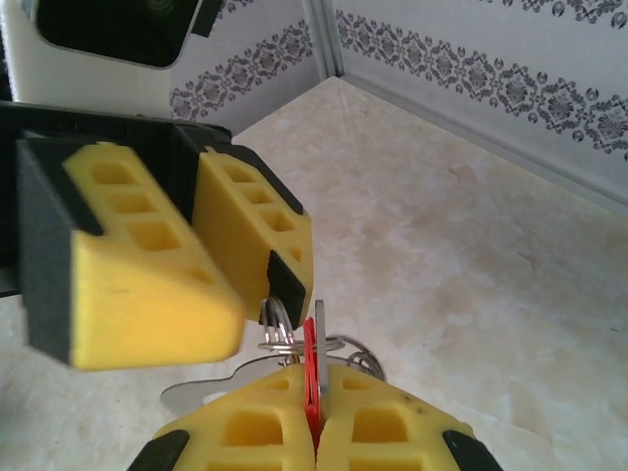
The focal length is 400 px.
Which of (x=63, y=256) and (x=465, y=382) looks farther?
(x=465, y=382)

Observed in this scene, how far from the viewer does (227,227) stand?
0.414 ft

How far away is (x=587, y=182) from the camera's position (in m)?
0.48

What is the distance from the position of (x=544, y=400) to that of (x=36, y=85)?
41.0 centimetres

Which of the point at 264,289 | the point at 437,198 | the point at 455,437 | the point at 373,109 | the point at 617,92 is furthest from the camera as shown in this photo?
the point at 373,109

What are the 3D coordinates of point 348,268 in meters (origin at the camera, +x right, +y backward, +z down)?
(0.042, -0.479, 0.039)

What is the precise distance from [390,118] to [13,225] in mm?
597

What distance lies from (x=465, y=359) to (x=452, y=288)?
80mm

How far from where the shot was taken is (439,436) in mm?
61

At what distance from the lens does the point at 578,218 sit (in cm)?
44.7

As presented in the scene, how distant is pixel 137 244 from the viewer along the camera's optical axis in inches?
3.42

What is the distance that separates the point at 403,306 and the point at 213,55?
52.6 cm

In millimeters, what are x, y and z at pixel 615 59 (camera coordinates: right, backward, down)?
(300, -391, -175)

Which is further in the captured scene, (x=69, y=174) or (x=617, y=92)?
(x=617, y=92)

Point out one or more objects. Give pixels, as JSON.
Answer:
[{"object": "keyring", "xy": [206, 390]}]

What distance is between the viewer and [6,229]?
0.12 meters

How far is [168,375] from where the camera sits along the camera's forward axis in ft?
1.46

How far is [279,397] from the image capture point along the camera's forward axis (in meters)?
0.07
